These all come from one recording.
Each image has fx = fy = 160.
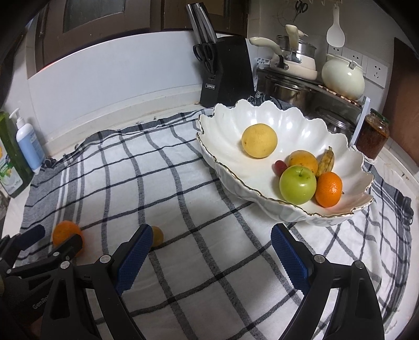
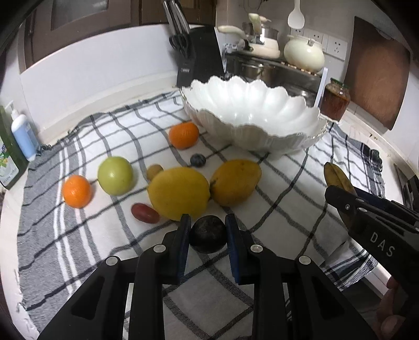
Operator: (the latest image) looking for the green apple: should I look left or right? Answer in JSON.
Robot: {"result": "left"}
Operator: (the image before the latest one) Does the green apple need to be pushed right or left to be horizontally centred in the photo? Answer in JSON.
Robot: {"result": "left"}
